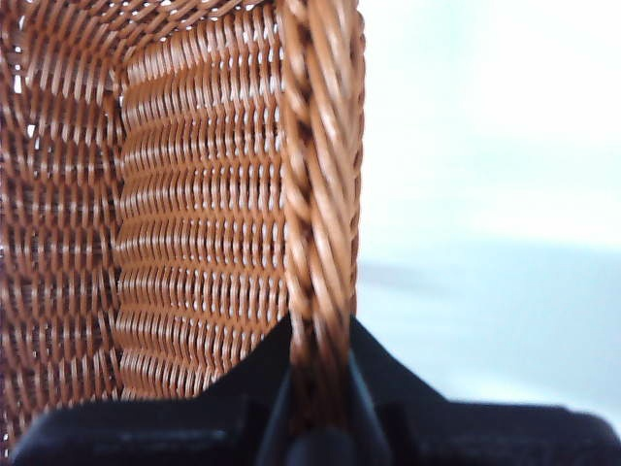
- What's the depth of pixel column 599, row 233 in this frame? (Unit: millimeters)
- about 205 millimetres
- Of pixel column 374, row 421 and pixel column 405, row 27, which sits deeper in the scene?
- pixel column 405, row 27
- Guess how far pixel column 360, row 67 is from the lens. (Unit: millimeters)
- about 100 millimetres
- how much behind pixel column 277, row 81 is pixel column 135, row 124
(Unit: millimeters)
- about 54 millimetres
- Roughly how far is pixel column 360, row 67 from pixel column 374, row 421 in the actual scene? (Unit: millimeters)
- about 74 millimetres
